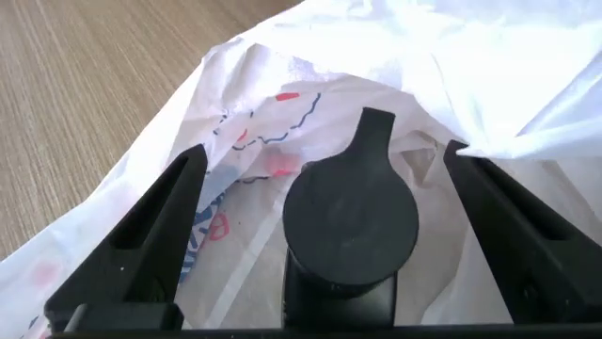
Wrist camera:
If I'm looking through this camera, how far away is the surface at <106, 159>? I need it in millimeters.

230 millimeters

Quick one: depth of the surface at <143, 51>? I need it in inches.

10.9 inches

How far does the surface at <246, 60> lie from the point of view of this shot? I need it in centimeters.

13.7 centimeters

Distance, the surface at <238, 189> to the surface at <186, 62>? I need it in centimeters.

13.4 centimeters

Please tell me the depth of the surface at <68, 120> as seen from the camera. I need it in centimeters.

24.9 centimeters

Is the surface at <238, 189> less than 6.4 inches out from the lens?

nope

